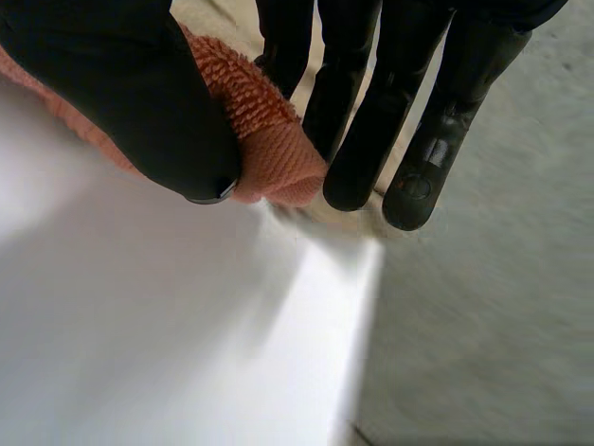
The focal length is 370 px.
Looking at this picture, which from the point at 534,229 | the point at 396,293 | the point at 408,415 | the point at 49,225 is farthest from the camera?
the point at 408,415

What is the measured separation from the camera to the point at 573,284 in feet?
2.306

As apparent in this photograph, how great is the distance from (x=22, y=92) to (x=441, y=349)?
931mm

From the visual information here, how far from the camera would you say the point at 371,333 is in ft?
3.060

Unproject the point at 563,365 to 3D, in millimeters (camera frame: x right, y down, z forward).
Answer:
(575, 307, 806)

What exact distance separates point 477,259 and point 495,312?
14.3cm

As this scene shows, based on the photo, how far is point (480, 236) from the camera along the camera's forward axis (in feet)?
2.330

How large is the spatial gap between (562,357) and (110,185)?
949mm

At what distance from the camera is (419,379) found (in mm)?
965

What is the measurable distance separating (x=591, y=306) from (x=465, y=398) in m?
0.394

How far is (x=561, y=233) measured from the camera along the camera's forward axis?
25.99 inches

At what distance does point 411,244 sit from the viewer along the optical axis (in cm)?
76.7

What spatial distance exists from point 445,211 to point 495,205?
8.5 cm

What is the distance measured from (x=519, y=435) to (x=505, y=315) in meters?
0.414

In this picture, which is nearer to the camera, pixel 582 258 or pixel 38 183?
pixel 38 183

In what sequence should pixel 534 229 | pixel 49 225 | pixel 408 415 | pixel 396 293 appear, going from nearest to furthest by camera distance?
pixel 49 225, pixel 534 229, pixel 396 293, pixel 408 415

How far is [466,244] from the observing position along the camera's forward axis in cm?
72.9

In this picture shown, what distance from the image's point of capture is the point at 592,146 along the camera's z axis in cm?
57.7

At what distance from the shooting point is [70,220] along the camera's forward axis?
171mm

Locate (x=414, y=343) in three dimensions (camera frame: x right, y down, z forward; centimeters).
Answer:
(28.4, 29.1, 90.4)

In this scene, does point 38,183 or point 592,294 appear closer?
point 38,183

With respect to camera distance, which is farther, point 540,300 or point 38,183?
point 540,300

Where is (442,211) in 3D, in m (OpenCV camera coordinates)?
(0.276, -0.022, 0.707)
